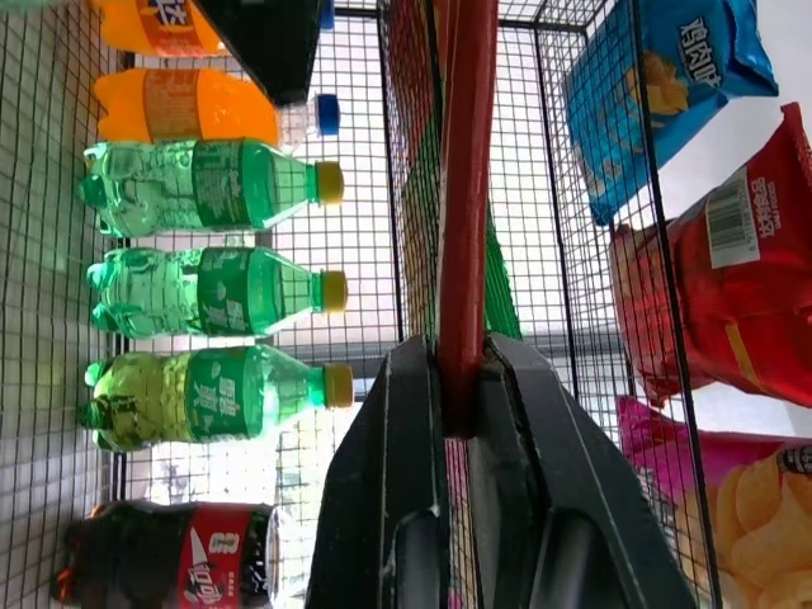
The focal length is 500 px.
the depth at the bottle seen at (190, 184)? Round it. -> 0.31 metres
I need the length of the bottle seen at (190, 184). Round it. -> 0.16 metres
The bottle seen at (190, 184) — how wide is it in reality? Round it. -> 0.05 metres
